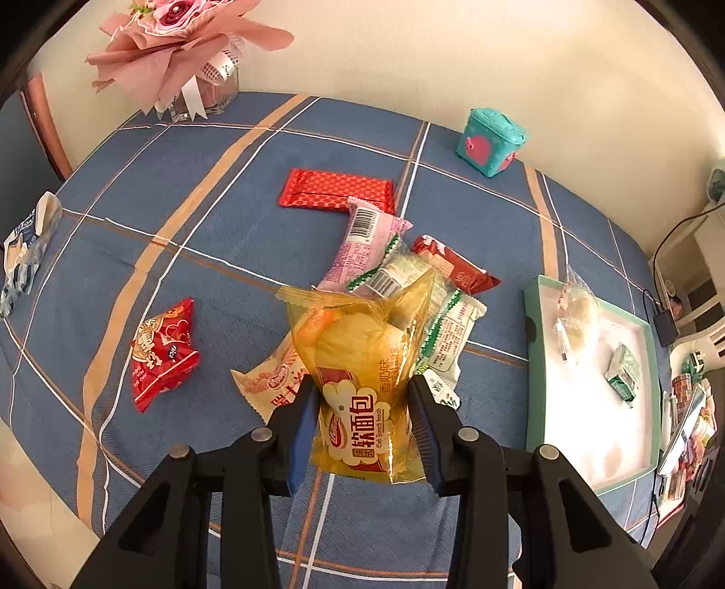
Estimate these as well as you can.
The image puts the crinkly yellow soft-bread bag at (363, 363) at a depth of 3.9 in.
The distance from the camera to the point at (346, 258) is 8.6 in.
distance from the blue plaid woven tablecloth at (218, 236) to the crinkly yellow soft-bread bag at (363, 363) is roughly 8.8 in
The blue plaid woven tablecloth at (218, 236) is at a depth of 9.6 in.
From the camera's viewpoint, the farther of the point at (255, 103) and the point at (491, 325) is the point at (255, 103).
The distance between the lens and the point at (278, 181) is 11.1 in.
